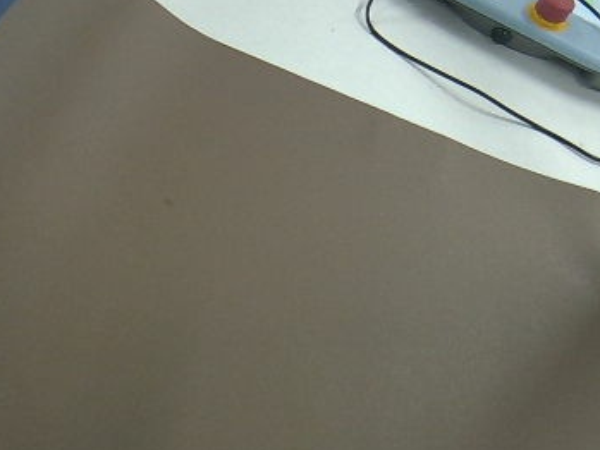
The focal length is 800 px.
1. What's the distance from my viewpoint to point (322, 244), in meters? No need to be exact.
Close to 0.37 m.
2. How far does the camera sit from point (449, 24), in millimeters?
Around 704 mm.
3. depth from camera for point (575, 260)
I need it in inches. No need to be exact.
Somewhere near 16 in.
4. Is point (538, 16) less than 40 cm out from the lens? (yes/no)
no
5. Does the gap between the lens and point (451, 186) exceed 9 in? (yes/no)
yes
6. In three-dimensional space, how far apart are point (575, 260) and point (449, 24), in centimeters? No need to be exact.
About 34 cm, straight-line.
